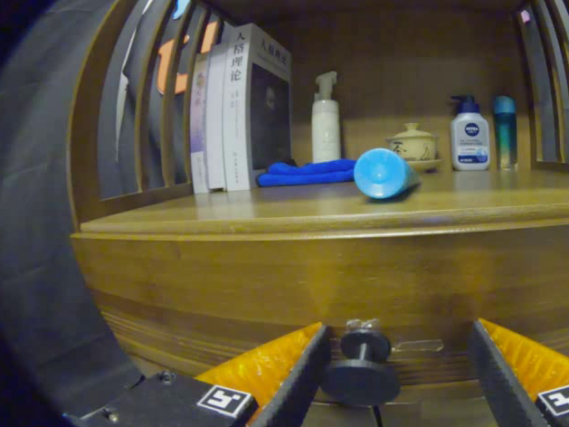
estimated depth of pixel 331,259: 13.9 cm.
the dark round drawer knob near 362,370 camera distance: 11.0 cm.
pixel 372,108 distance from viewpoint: 57.7 cm.
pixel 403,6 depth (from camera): 38.1 cm.
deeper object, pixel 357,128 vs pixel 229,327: Pixel 357,128.
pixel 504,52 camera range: 40.6 cm.
